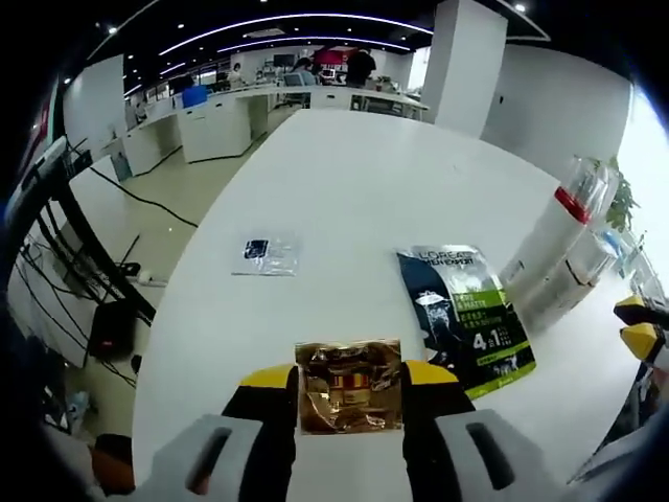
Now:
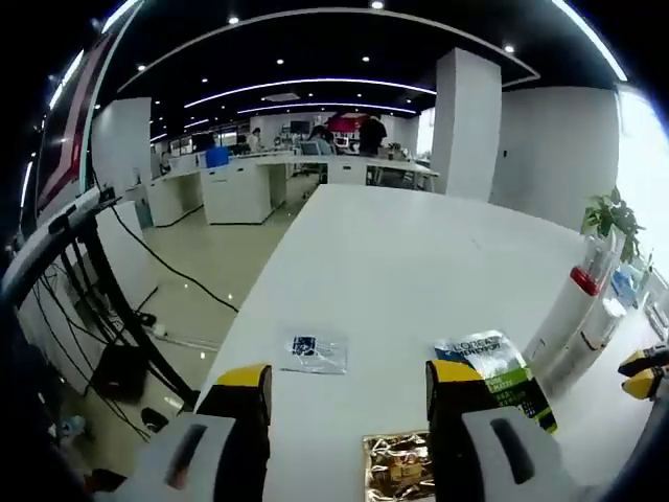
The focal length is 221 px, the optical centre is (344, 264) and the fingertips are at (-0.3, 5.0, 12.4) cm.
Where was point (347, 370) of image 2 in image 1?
[298, 272]
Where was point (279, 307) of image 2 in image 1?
[237, 216]
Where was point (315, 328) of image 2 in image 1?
[269, 231]
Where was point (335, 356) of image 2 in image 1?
[286, 257]
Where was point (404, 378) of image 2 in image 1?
[359, 281]
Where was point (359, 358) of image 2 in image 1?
[312, 259]
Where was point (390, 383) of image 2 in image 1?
[343, 286]
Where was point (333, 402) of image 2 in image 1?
[280, 305]
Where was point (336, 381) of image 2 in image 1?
[285, 282]
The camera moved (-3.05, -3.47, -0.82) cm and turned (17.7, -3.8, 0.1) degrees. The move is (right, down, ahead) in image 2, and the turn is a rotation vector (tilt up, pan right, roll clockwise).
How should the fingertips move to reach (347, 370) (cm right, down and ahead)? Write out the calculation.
In image 1: (298, 272)
Lens distortion: small
With the camera's turn undone = (298, 272) rotated by (-17.7, 3.8, -0.1) degrees = (311, 343)
Shift in x = 311 - 347 = -36 px
Pixels from centre = 311 - 344 = -33 px
Depth = (focal length · move right - pixels from centre · move ahead) / shift = (221 · (-3.05) - (-33) · (-0.82)) / (-36) = (-674.05 - 27.06) / (-36) = -701.11 / (-36) = 19.5 cm
Right of the camera ≈ 0.3 cm
Down from the camera ≈ 10.2 cm
Offset = (right, down, depth) - fingertips = (0.3, 10.2, 19.5) - (-0.3, 5.0, 12.4) = (0.6, 5.2, 7.1) cm
Would closing now pinch that exact spot? no
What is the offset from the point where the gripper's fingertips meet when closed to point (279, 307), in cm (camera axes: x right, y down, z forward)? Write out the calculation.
In image 1: (237, 216)
Lens distortion: too large to triangulate
Depth ≈ 25.8 cm
Right of the camera ≈ -7.9 cm
Down from the camera ≈ 5.3 cm
Offset = (right, down, depth) - fingertips = (-7.9, 5.3, 25.8) - (-0.3, 5.0, 12.4) = (-7.6, 0.3, 13.4) cm
Would closing now pinch that exact spot? no
